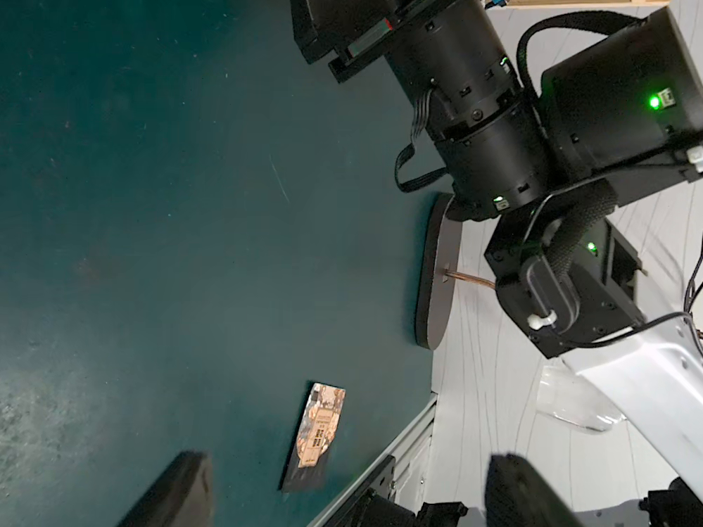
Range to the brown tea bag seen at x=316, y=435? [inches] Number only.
18.3
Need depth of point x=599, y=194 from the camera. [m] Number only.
0.225
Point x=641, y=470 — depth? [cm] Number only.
73.6
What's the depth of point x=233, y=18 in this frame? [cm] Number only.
27.0
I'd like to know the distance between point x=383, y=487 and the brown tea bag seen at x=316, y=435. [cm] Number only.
24.0
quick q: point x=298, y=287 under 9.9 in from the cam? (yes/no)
no
